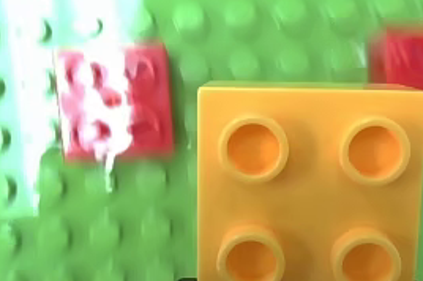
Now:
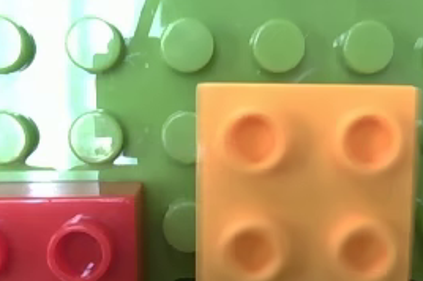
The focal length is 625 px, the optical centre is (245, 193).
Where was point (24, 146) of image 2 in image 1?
[97, 30]
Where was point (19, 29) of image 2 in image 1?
out of view
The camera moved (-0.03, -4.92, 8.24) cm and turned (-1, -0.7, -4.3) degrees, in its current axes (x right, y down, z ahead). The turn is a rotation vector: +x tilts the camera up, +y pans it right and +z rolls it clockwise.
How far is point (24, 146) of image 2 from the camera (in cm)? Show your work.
In image 1: (97, 30)
Lens distortion: small
Corrected for the turn = (97, 30) rotated by (1, 0.7, 4.3) degrees = (117, 8)
Shift in y = 8 − 146 = -138 px
Pixels from centre = 8 − 193 = -185 px
Depth = (focal length × move down − pixels from centre × move ahead) ÷ shift = (625 × (-4.92) − (-185) × 8.24) ÷ (-138) = (-3075 − (-1524.4)) ÷ (-138) = -1550.6 ÷ (-138) = 11.2 cm
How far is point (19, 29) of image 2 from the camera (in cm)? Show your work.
In image 1: out of view, so can't triangulate
Depth by eye ≈ 10.8 cm
